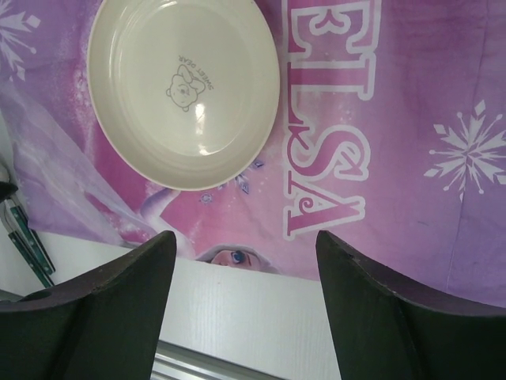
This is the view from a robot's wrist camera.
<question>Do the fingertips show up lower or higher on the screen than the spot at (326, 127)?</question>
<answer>The fingertips are lower in the picture.</answer>
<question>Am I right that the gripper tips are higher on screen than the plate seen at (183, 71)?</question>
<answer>No.</answer>
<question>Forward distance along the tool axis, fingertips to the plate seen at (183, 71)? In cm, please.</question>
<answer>That'd be 19.8 centimeters.</answer>
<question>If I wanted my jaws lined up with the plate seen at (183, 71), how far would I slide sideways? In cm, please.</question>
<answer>Close to 6.2 centimeters left.</answer>
